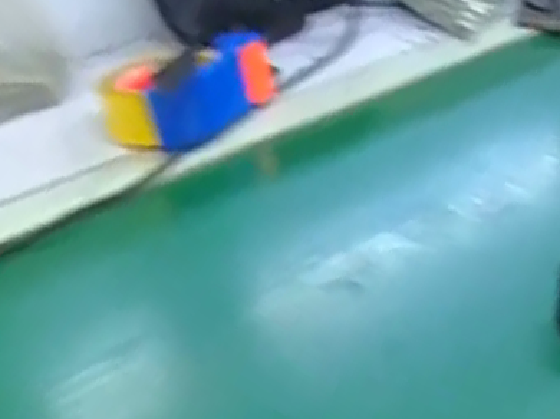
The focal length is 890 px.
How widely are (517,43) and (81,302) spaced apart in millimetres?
521

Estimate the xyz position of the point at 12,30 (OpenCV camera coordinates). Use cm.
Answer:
(-25.1, -17.0, 88.3)

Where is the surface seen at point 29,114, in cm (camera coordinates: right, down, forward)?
(-24.4, -9.4, 91.6)

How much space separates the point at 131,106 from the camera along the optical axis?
817mm

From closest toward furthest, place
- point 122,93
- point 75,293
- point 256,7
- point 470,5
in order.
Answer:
point 122,93, point 75,293, point 470,5, point 256,7

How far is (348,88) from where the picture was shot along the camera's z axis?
36.16 inches

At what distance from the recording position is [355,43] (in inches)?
38.35

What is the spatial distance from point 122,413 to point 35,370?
0.10 meters

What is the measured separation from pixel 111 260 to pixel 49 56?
21.2 cm

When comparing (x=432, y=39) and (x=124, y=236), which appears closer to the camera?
(x=124, y=236)

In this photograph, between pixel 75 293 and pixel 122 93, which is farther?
pixel 75 293

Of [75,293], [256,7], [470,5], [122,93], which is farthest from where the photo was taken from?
[256,7]

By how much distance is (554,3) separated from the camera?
1.21 meters

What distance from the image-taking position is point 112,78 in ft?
2.68

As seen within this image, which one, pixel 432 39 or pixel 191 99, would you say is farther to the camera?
pixel 432 39

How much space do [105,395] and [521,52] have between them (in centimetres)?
56.5

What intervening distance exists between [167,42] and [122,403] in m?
0.39

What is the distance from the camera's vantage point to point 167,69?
83.8 cm

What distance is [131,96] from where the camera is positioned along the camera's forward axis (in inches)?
31.91

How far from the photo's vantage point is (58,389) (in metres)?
0.95

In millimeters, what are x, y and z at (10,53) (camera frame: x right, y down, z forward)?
(-255, -149, 890)

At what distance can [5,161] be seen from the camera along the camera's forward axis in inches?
36.13

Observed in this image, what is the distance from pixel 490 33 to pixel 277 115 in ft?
0.87
